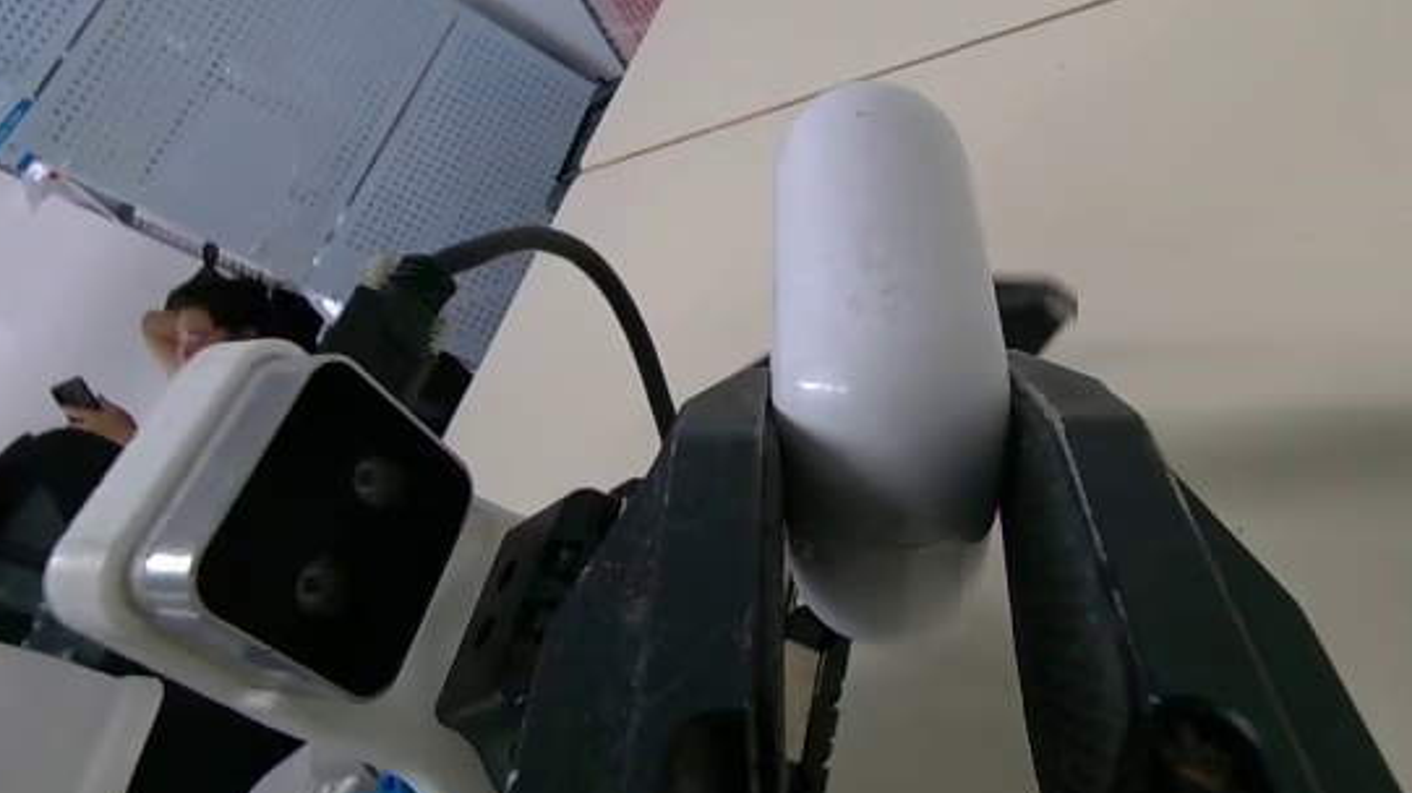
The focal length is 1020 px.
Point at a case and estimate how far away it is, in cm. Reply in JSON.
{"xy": [873, 332], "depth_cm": 8.4}
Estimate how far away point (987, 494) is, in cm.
8.6
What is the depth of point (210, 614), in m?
0.13
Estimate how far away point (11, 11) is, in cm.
110.8
